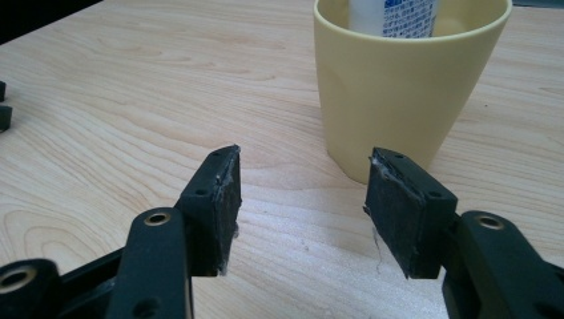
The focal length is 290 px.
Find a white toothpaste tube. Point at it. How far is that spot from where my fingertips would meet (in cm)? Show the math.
Where the fingertips would meet: at (304, 181), depth ≈ 11.2 cm
White toothpaste tube: at (382, 17), depth ≈ 11.6 cm
Forward = object depth - fingertip depth = 11.6 - 11.2 = 0.4 cm
Right of the fingertips ≈ 3.2 cm
Down from the fingertips ≈ -6.6 cm
Distance = sqrt(forward^2 + right^2 + down^2) = sqrt(0.4^2 + 3.2^2 + (-6.6)^2) = 7.3 cm
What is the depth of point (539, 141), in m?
0.20
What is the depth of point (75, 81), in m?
0.34
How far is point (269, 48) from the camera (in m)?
0.33
